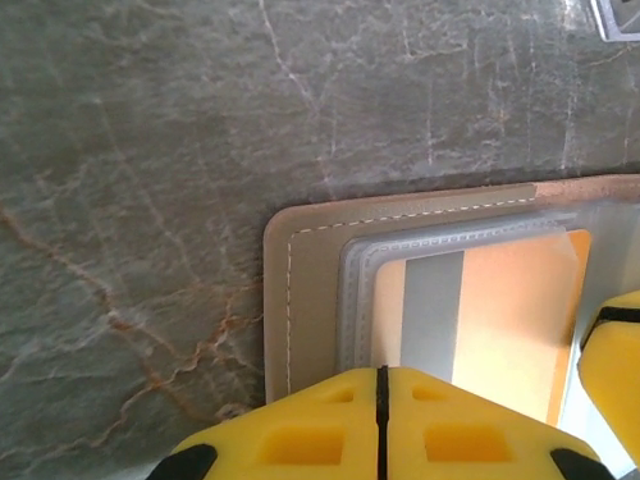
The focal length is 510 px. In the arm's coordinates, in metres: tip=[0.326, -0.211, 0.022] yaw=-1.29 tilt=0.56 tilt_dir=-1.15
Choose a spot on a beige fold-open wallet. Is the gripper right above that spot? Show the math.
Beige fold-open wallet: at (305, 282)
Going straight down, the gripper lands at: (367, 376)
Error right in the image ≈ -0.010 m
Error up in the image ≈ 0.023 m
Image right, in the arm's axes = (cos(yaw), sin(yaw)) = (cos(-1.29), sin(-1.29)) = (0.277, -0.961)
Image up, in the arm's axes = (-sin(yaw), cos(yaw)) = (0.961, 0.277)
Move = error right × image right + error up × image up = -0.010 × (0.277, -0.961) + 0.023 × (0.961, 0.277) = (0.019, 0.016) m
New position = tip + move = (0.326, -0.211) + (0.019, 0.016) = (0.345, -0.195) m
Length of the move = √(0.019² + 0.016²) = 0.025 m
Lined up (within 0.02 m)? 0.025 ≥ 0.02, so no
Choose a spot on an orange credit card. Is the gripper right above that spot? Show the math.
Orange credit card: at (510, 307)
Going straight down, the gripper lands at: (367, 376)
Error right in the image ≈ 0.036 m
Error up in the image ≈ 0.004 m
Image right, in the arm's axes = (cos(yaw), sin(yaw)) = (cos(-1.29), sin(-1.29)) = (0.277, -0.961)
Image up, in the arm's axes = (-sin(yaw), cos(yaw)) = (0.961, 0.277)
Move = error right × image right + error up × image up = 0.036 × (0.277, -0.961) + 0.004 × (0.961, 0.277) = (0.014, -0.033) m
New position = tip + move = (0.326, -0.211) + (0.014, -0.033) = (0.340, -0.244) m
Length of the move = √(0.014² + (-0.033)²) = 0.036 m
Lined up (within 0.02 m)? 0.036 ≥ 0.02, so no
